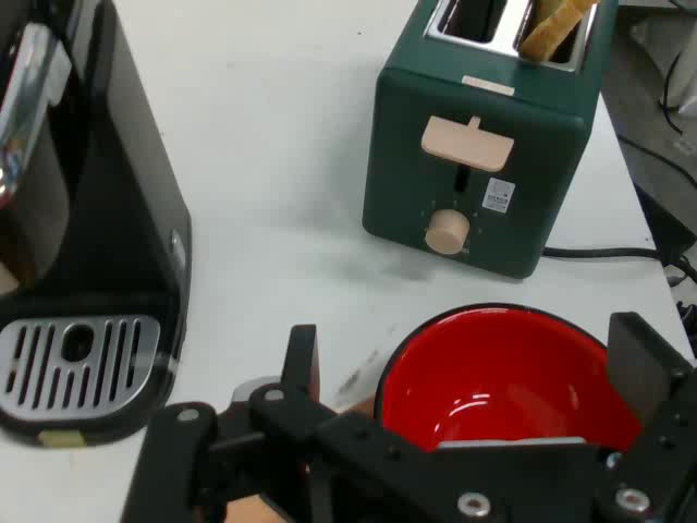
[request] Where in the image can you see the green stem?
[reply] not in this picture
[request] I'm trying to tell which is farther from the camera, point (545, 253) or the red bowl at (503, 376).
[reply] point (545, 253)
[request] Need depth of point (149, 405) from the camera. In cm, please. Leave out the unit.
[reply] 38.7
